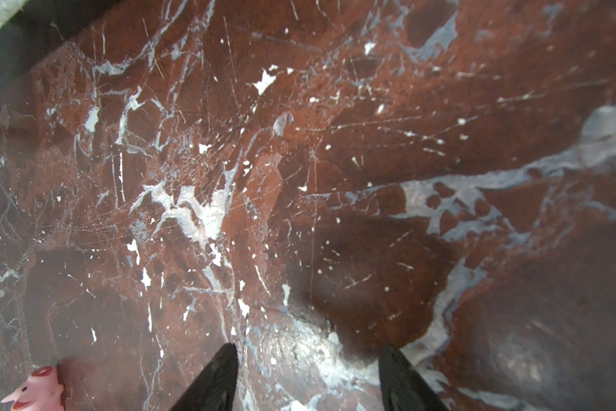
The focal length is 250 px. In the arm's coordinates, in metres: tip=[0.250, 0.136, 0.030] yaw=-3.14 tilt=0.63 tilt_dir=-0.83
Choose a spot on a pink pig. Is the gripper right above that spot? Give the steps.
Pink pig: at (37, 407)
Spot straight below the gripper: (323, 330)
Error right in the picture ≈ -0.242 m
Error up in the picture ≈ -0.099 m
Picture right, in the arm's axes = (cos(yaw), sin(yaw)) = (cos(-3.14), sin(-3.14)) = (-1.000, -0.002)
Picture up, in the arm's axes = (-sin(yaw), cos(yaw)) = (0.002, -1.000)
Move = error right * picture right + error up * picture up = -0.242 * (-1.000, -0.002) + (-0.099) * (0.002, -1.000) = (0.242, 0.099) m
New position = tip + move = (0.250, 0.136) + (0.242, 0.099) = (0.492, 0.235) m
Distance to move = sqrt(0.242^2 + 0.099^2) = 0.261 m
Lined up (within 0.02 m)? 0.261 >= 0.02, so no
